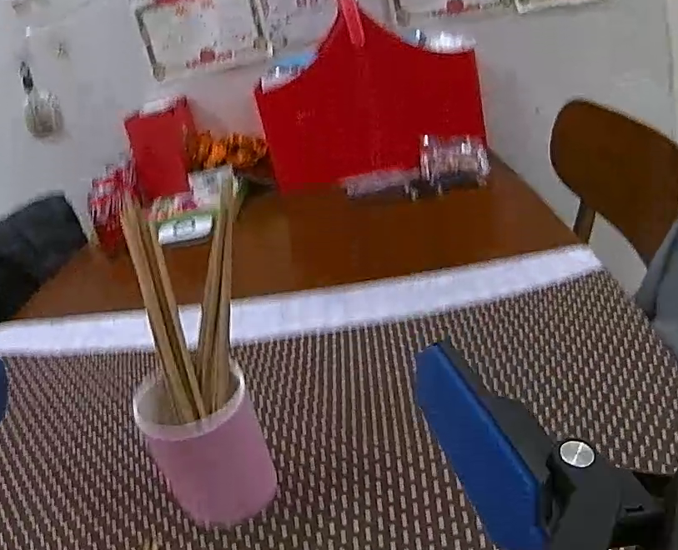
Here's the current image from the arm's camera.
Input: Estimate the true distance between the pink cup at pixel <207, 457> and the point at <282, 54>. Use metres. Use a full sentence. Not visible? Then just say n/a.
Output: The estimated distance from the point at <282, 54> to the pink cup at pixel <207, 457> is 0.896 m.
Input: Find the distance between the point at <90, 260> and the camera. Use metres. Tell me briefly.
Output: The camera depth at the point at <90, 260> is 0.831 m.
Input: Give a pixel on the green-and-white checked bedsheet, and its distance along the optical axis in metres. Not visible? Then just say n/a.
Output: n/a
